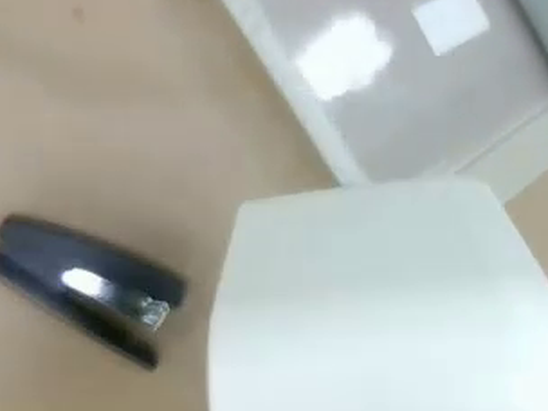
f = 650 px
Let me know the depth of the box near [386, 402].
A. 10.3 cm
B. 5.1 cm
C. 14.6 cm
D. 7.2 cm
D
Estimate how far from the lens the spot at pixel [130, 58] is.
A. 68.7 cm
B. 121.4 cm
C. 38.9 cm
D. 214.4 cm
C
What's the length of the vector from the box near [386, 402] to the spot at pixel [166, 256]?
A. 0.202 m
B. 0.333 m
B
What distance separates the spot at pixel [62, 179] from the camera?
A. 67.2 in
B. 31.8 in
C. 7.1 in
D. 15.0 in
D
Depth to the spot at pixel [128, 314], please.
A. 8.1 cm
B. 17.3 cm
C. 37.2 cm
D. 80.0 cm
C
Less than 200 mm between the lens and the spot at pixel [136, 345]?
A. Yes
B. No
B
